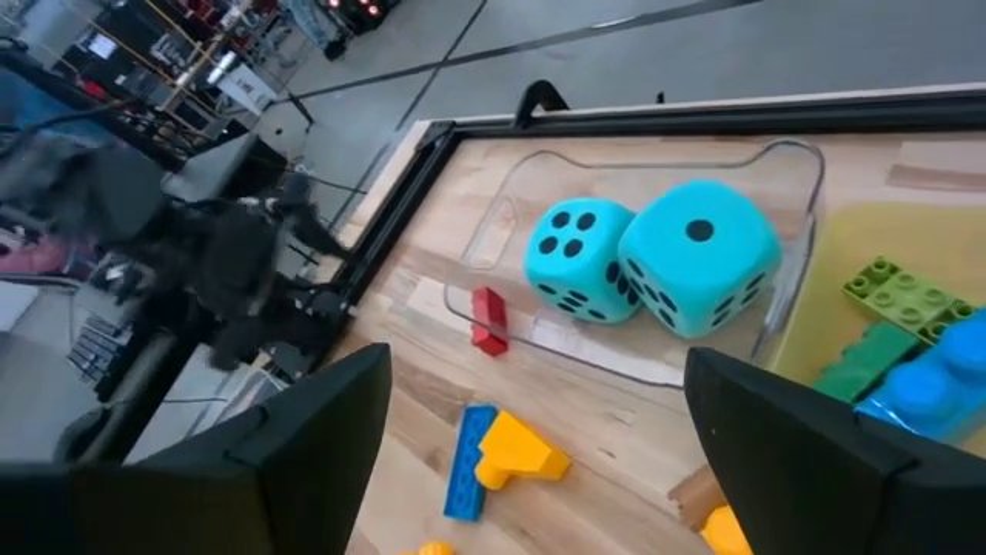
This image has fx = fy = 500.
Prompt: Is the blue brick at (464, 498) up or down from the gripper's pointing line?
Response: Down

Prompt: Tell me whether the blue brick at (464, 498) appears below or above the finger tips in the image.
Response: Below

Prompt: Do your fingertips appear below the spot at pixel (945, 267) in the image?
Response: Yes

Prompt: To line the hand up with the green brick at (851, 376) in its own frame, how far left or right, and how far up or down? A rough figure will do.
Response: Right 19cm, then down 9cm

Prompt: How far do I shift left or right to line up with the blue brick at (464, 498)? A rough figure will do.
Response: Left 4cm

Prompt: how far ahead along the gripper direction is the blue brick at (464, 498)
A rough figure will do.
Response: 24cm

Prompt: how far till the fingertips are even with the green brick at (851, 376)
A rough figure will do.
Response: 15cm

